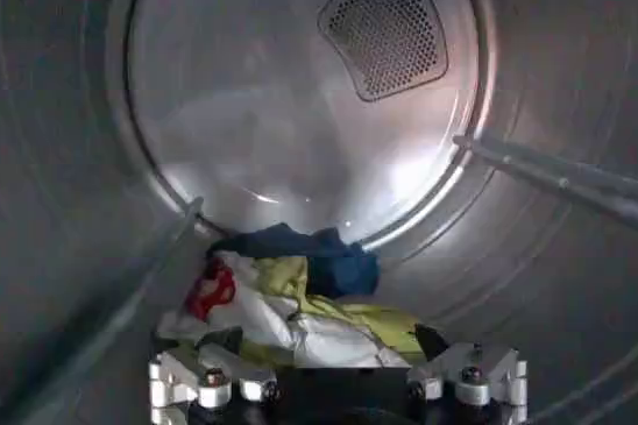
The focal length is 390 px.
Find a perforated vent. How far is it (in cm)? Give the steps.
Pixel: (387, 41)
Edge pixels: (338, 53), (440, 20)
Span in pixels = √((440 - 338)² + (53 - 20)²) = 107 px
Real span ≈ 15.9 cm
Distance = focal length · real span / span in pixels = 390 · 15.9 / 107 = 58.0 cm
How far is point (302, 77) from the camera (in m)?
0.622
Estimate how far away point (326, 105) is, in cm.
63.2
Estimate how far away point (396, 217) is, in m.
0.643
